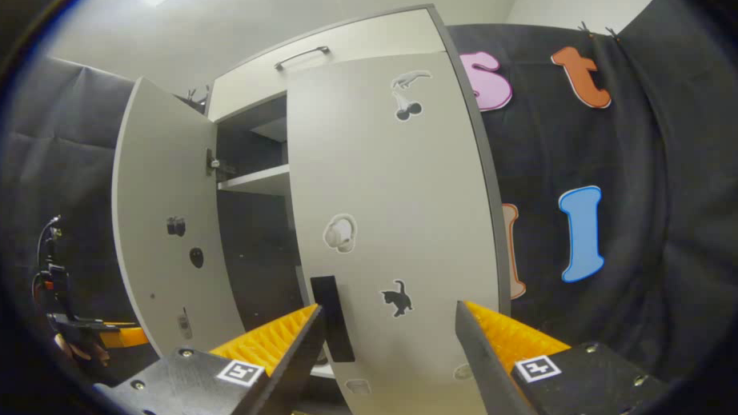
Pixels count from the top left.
* **closer: point (250,77) or point (190,83):** point (250,77)
* **closer: point (252,292) or point (290,51):** point (290,51)
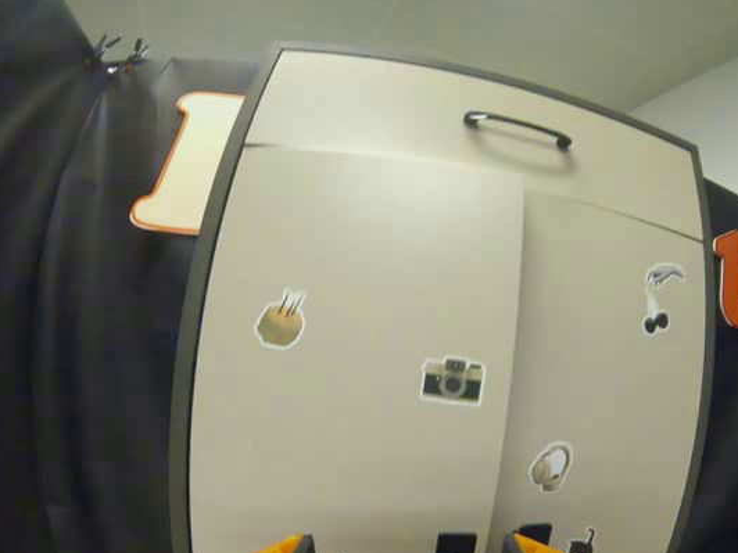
* **closer: point (685,495) or point (224,112):** point (685,495)
* **closer: point (673,538) or point (645,115):** point (673,538)
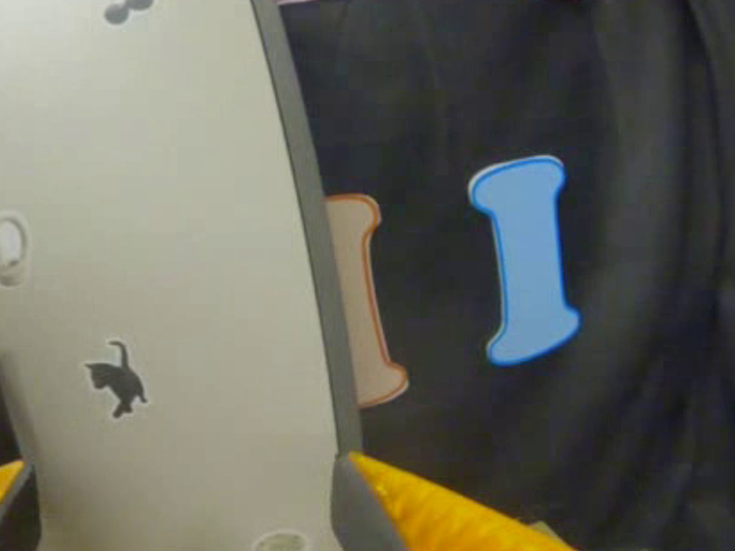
* **closer: point (117,381) or point (641,444):** point (117,381)
* **closer: point (222,399) or point (383,197):** point (222,399)
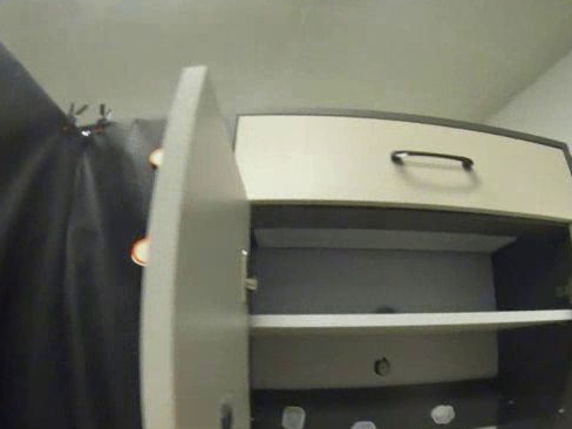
* **closer: point (420,163) or point (488,358):** point (420,163)
* **closer: point (324,168) or point (447,96):** point (324,168)
